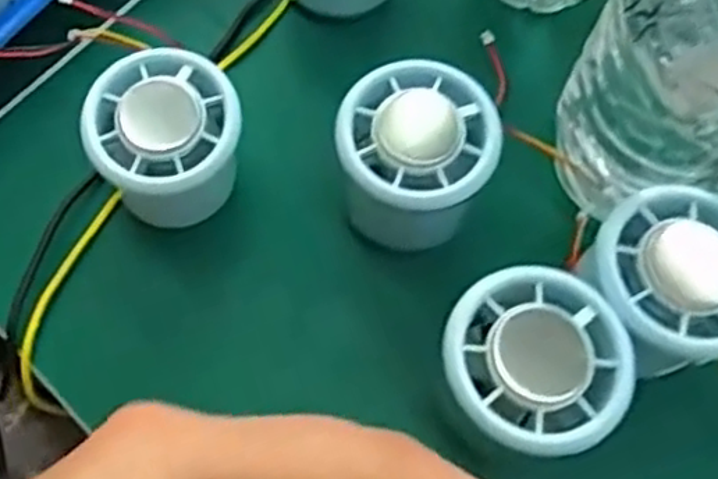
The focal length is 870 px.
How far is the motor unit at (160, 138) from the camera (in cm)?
33.4
